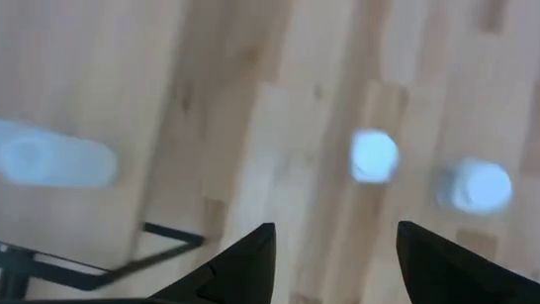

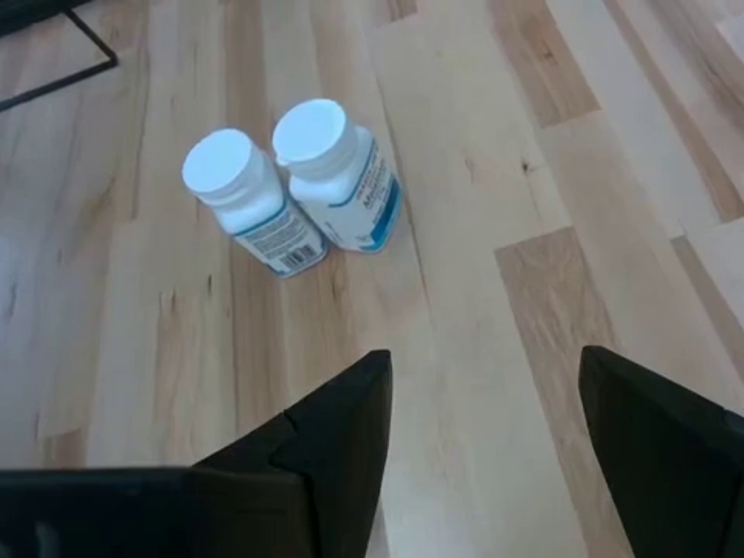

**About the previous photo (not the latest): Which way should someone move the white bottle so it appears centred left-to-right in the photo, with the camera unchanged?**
Left.

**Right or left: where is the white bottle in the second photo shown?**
Left.

